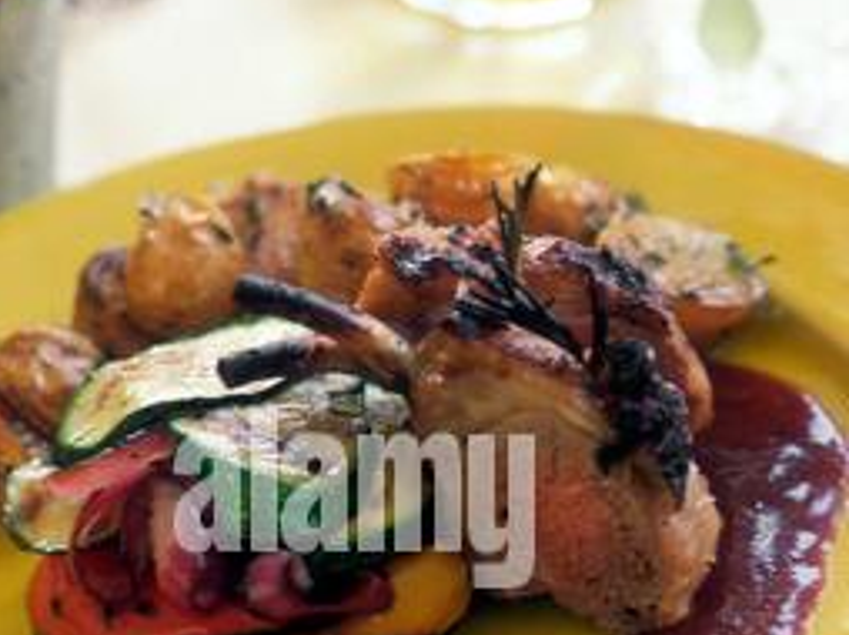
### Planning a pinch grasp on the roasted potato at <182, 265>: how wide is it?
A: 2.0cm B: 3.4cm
B: 3.4cm

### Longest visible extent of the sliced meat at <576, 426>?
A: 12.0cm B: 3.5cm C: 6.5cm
A: 12.0cm

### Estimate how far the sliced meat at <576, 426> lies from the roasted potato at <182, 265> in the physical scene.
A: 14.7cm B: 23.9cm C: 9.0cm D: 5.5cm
A: 14.7cm

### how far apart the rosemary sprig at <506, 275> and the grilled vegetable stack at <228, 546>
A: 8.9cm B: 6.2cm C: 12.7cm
A: 8.9cm

